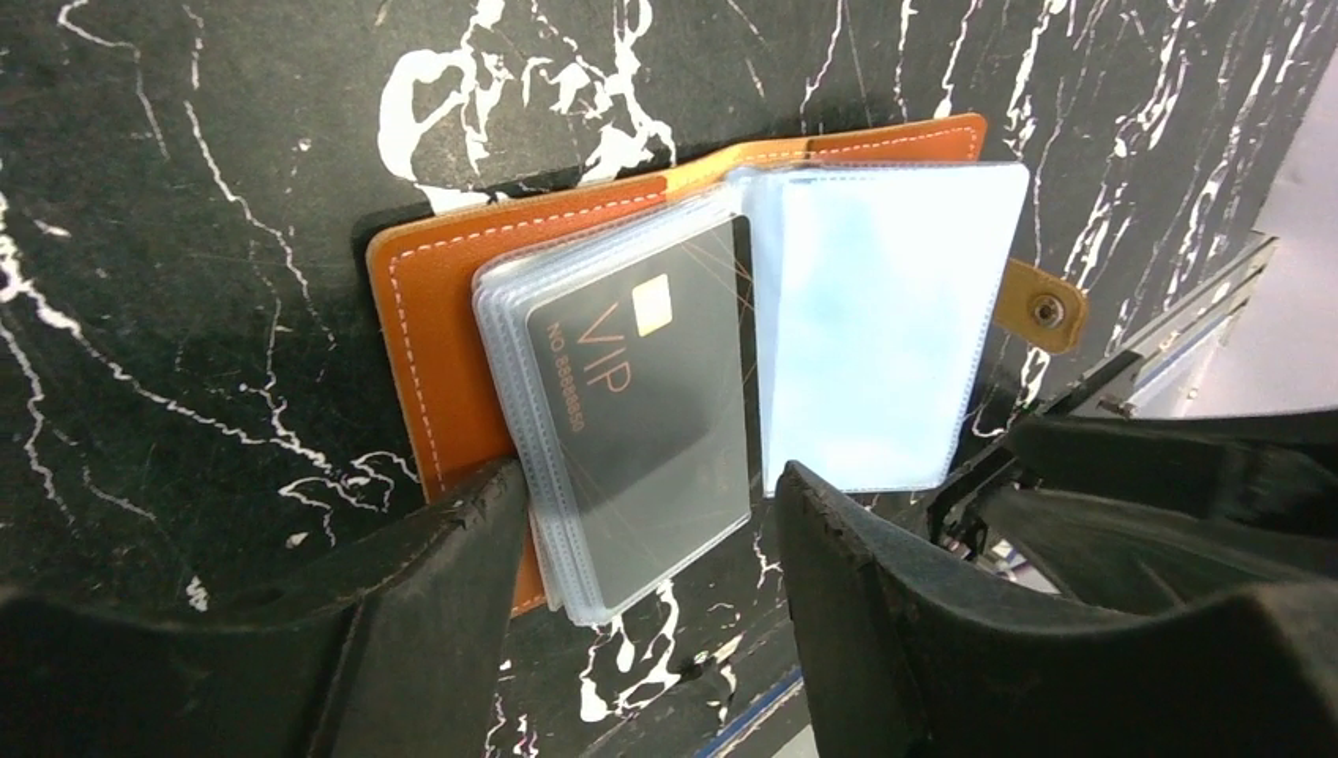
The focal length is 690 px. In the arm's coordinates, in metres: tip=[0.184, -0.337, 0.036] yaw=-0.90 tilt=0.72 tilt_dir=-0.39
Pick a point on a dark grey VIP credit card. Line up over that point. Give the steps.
Dark grey VIP credit card: pixel (639, 395)
Spot straight below the gripper: (637, 460)
Gap right in the image ≈ 0.001 m
Gap up in the image ≈ 0.016 m
Image right, in the arm's axes = (cos(yaw), sin(yaw)) = (cos(-0.90), sin(-0.90)) = (0.622, -0.783)
Image up, in the arm's axes = (-sin(yaw), cos(yaw)) = (0.783, 0.622)
Move = gap right · image right + gap up · image up = 0.001 · (0.622, -0.783) + 0.016 · (0.783, 0.622) = (0.013, 0.009) m
New position = tip + move = (0.184, -0.337) + (0.013, 0.009) = (0.197, -0.328) m
Length of the move = √(0.013² + 0.009²) = 0.016 m
Lined up before the move (within 0.02 m)? 0.016 < 0.02, so yes
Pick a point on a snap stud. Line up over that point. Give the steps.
Snap stud: pixel (1045, 311)
Spot straight below the gripper: (637, 460)
Gap right in the image ≈ 0.133 m
Gap up in the image ≈ 0.007 m
Image right, in the arm's axes = (cos(yaw), sin(yaw)) = (cos(-0.90), sin(-0.90)) = (0.622, -0.783)
Image up, in the arm's axes = (-sin(yaw), cos(yaw)) = (0.783, 0.622)
Move = gap right · image right + gap up · image up = 0.133 · (0.622, -0.783) + 0.007 · (0.783, 0.622) = (0.088, -0.100) m
New position = tip + move = (0.184, -0.337) + (0.088, -0.100) = (0.272, -0.437) m
Length of the move = √(0.088² + (-0.100)²) = 0.133 m
Lined up before the move (within 0.02 m)? 0.133 ≥ 0.02, so no
